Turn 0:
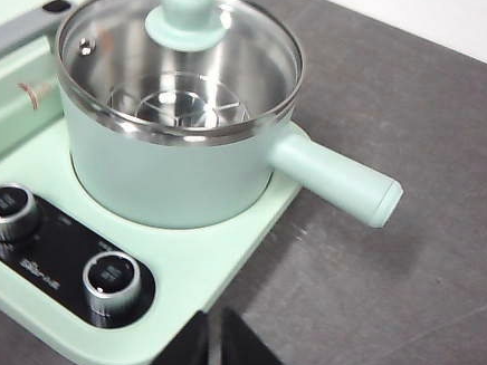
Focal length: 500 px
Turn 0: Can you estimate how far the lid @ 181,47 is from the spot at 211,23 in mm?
26 mm
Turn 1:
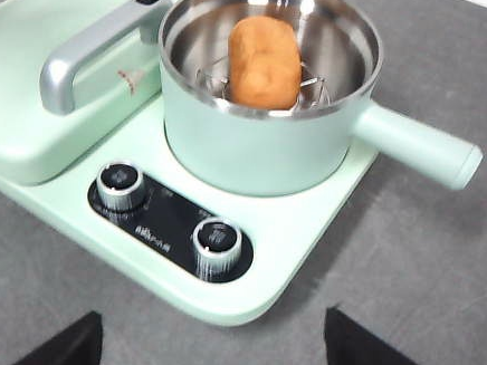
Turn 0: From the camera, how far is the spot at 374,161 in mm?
497 mm
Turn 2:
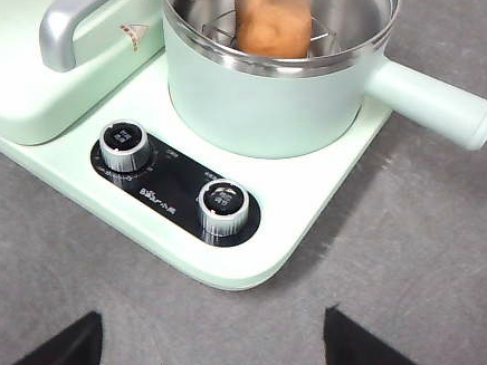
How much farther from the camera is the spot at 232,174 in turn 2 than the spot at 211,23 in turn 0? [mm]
47 mm
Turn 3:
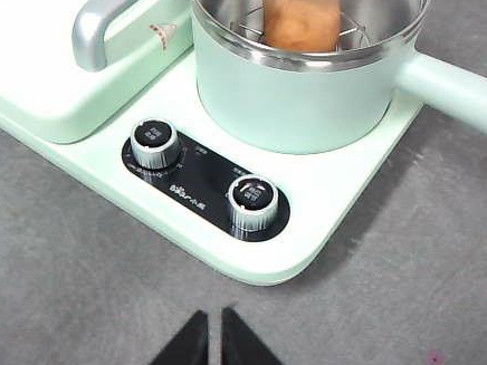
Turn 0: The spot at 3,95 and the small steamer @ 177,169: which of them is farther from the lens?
the spot at 3,95
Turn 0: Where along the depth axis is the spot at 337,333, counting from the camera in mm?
366 mm
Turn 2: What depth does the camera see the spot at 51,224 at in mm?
383 mm
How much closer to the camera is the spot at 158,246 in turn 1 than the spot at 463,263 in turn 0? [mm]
89 mm
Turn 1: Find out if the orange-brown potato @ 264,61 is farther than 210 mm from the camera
yes
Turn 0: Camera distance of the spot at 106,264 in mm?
288 mm
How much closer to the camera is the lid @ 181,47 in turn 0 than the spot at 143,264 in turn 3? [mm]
72 mm
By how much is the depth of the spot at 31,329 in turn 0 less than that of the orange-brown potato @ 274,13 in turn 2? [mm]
50 mm
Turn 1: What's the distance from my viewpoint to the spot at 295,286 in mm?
394 mm
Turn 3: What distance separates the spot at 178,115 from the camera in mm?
388 mm
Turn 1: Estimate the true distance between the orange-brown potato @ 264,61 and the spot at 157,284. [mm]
168 mm
